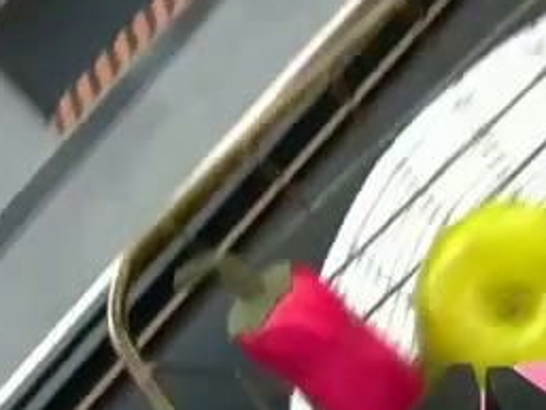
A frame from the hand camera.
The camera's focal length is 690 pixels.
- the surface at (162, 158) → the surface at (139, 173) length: 0.06 m.
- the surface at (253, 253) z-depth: 0.32 m.
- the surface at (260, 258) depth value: 0.31 m.
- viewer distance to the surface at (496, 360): 0.18 m.
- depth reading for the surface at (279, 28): 1.49 m.
